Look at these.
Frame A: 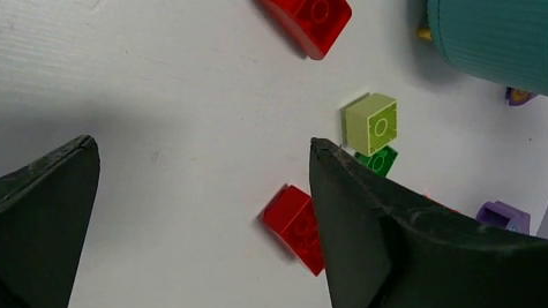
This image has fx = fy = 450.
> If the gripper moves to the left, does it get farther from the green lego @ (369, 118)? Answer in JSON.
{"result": true}
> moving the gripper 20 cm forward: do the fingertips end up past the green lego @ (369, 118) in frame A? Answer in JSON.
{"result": true}
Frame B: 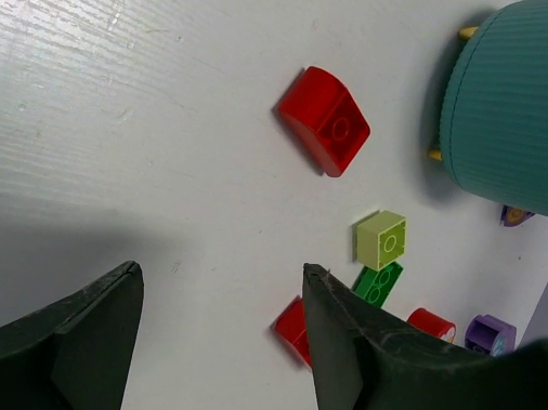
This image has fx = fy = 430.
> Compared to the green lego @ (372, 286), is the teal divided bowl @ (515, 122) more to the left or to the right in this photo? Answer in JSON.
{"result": "right"}
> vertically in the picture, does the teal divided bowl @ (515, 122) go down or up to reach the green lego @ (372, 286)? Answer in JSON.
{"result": "down"}
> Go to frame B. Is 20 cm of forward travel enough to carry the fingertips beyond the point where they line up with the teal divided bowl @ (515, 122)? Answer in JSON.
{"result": true}
